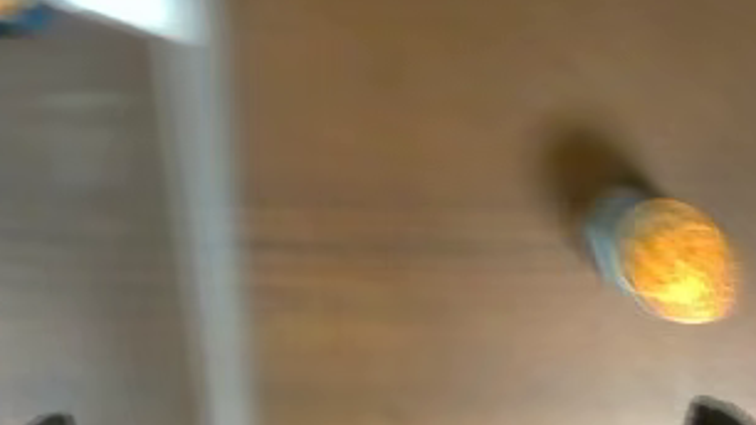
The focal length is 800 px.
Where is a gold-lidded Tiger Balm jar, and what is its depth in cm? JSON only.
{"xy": [658, 243], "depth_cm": 30.7}
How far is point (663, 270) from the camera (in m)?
0.300
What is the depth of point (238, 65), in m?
0.352
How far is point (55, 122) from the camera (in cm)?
35.5
